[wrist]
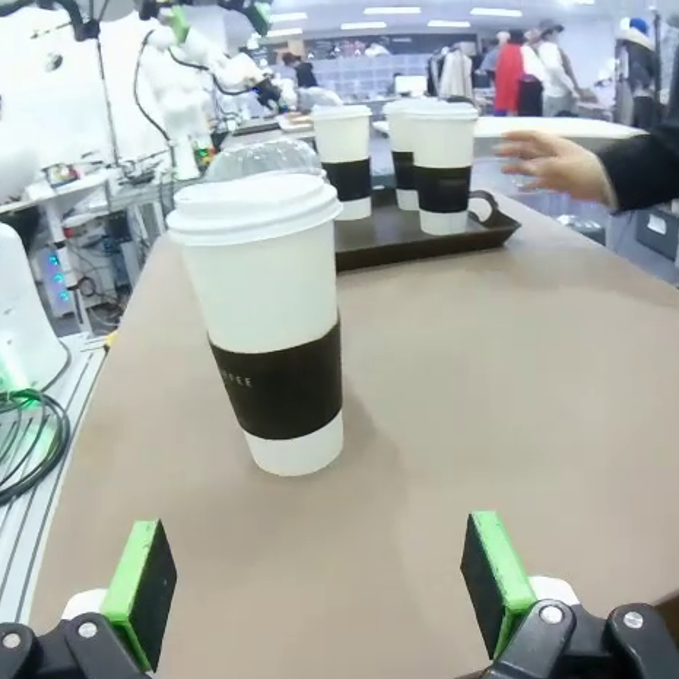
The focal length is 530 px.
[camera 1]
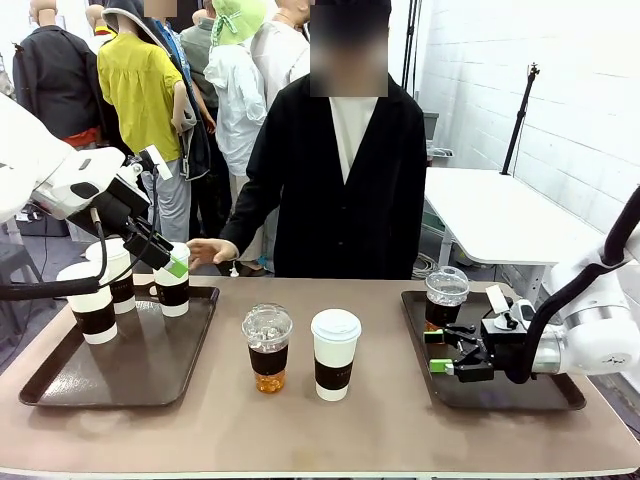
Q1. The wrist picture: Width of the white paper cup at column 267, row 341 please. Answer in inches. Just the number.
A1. 2.8

